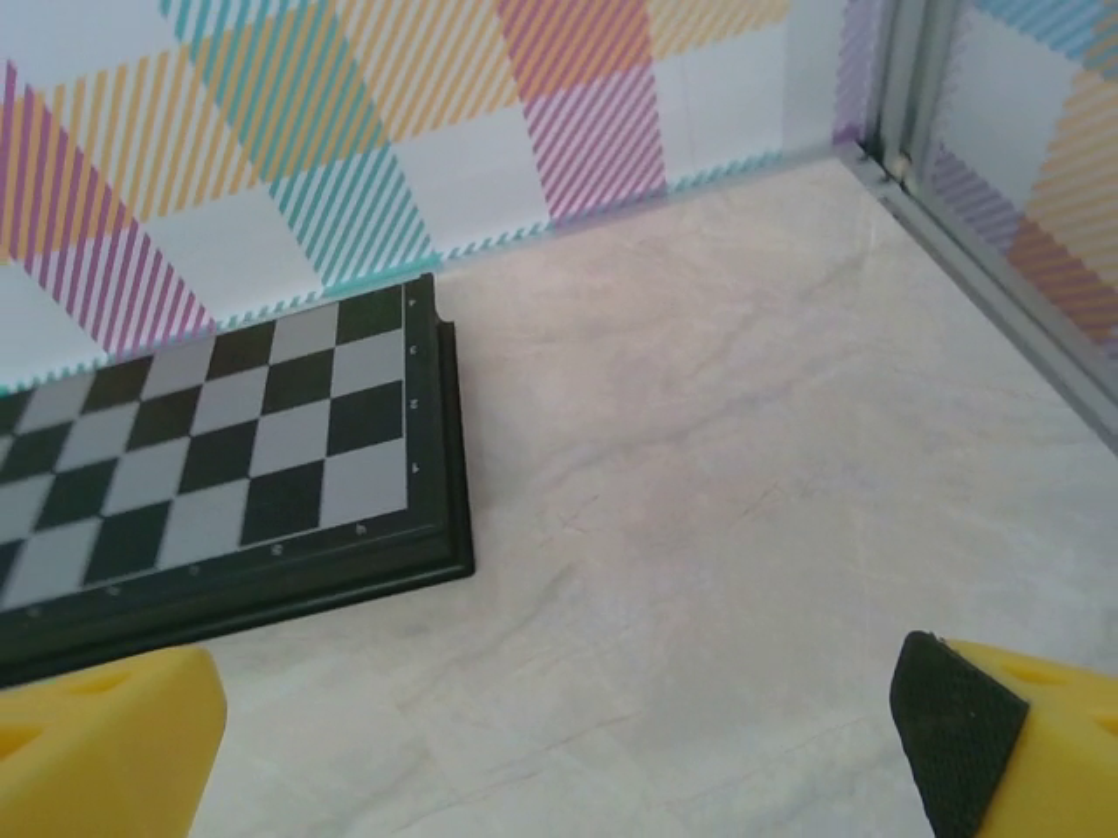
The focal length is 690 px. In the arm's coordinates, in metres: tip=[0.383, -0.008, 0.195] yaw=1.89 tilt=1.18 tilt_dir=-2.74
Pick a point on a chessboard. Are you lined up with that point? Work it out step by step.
Chessboard: pixel (266, 472)
Going straight down, the gripper lands: below the picture
Error right in the picture ≈ -0.174 m
Error up in the picture ≈ 0.165 m
Picture right, in the arm's axes = (cos(yaw), sin(yaw)) = (cos(1.89), sin(1.89)) = (-0.314, 0.949)
Picture up, in the arm's axes = (-sin(yaw), cos(yaw)) = (-0.949, -0.314)
Move = error right × picture right + error up × picture up = -0.174 × (-0.314, 0.949) + 0.165 × (-0.949, -0.314) = (-0.102, -0.217) m
Target = tip + move = (0.383, -0.008) + (-0.102, -0.217) = (0.281, -0.225) m
Distance to move = √((-0.102)² + (-0.217)²) = 0.240 m
Lined up (within 0.02 m)? 0.240 ≥ 0.02, so no
